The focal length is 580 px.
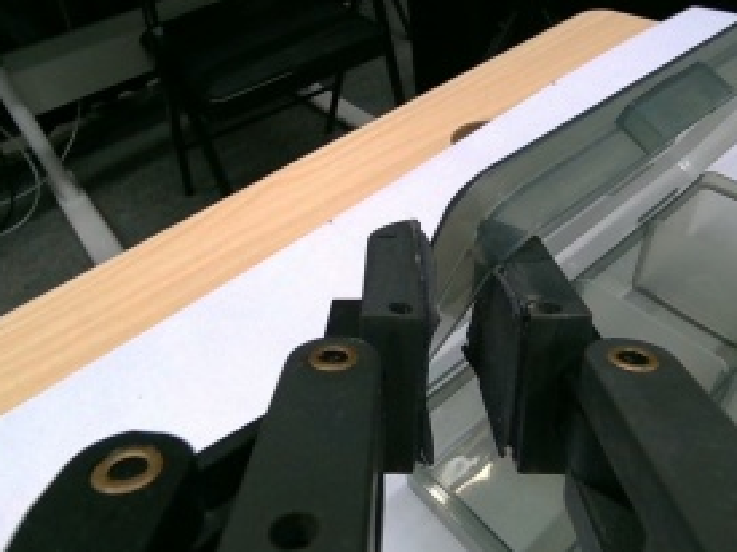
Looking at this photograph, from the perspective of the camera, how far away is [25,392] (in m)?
0.31

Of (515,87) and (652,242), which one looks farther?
(515,87)

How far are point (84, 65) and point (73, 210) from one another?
359 mm

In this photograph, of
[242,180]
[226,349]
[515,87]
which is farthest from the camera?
[242,180]

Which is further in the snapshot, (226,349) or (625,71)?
(625,71)

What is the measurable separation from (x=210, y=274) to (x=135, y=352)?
79 millimetres

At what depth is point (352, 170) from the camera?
418 millimetres

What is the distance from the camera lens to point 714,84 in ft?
0.30

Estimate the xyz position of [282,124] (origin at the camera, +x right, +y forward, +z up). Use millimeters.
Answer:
(-256, 1778, 458)

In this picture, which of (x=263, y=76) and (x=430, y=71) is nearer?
(x=263, y=76)

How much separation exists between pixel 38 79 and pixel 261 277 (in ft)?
4.51

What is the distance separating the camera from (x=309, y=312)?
294 millimetres

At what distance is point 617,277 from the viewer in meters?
0.26

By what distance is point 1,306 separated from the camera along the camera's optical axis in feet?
4.45

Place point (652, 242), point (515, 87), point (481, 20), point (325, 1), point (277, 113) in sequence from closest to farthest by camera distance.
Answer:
point (652, 242) → point (515, 87) → point (325, 1) → point (481, 20) → point (277, 113)

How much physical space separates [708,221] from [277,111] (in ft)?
5.53

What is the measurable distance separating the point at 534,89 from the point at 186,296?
315 millimetres

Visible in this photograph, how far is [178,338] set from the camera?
295mm

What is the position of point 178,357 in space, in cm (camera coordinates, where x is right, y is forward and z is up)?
(-9.1, 28.7, -3.9)

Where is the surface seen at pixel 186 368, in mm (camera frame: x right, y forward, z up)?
(-85, 282, -44)

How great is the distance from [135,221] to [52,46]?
438 millimetres

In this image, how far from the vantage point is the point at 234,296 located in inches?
12.25

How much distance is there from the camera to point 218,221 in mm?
396
